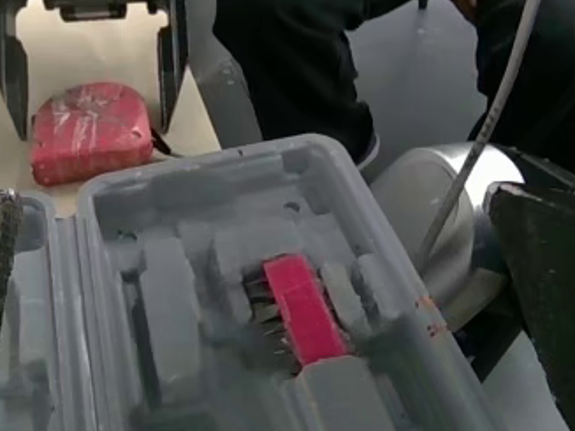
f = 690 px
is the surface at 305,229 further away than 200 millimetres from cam Yes.
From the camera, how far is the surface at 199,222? 286 millimetres.
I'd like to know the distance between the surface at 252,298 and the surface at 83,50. 202 millimetres.
